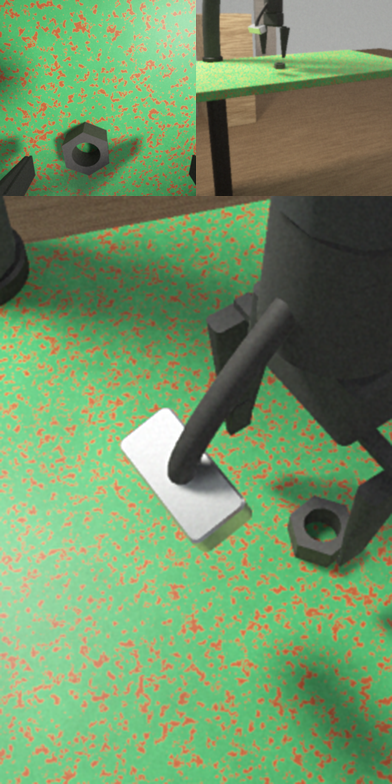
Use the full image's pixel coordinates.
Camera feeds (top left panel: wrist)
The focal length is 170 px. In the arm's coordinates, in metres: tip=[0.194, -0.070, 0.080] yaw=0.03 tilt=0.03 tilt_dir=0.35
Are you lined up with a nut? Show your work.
Nut: pixel (82, 157)
Spot straight below the gripper: (109, 130)
Error right in the image ≈ -0.027 m
Error up in the image ≈ -0.023 m
Image right, in the arm's axes = (cos(yaw), sin(yaw)) = (cos(0.03), sin(0.03)) = (1.000, 0.030)
Image up, in the arm's axes = (-sin(yaw), cos(yaw)) = (-0.030, 1.000)
Move = error right × image right + error up × image up = -0.027 × (1.000, 0.030) + (-0.023) × (-0.030, 1.000) = (-0.026, -0.024) m
Goal = tip + move = (0.194, -0.070) + (-0.026, -0.024) = (0.168, -0.094) m
Length of the move = √((-0.026)² + (-0.024)²) = 0.035 m
Lined up (within 0.02 m)? 0.035 ≥ 0.02, so no
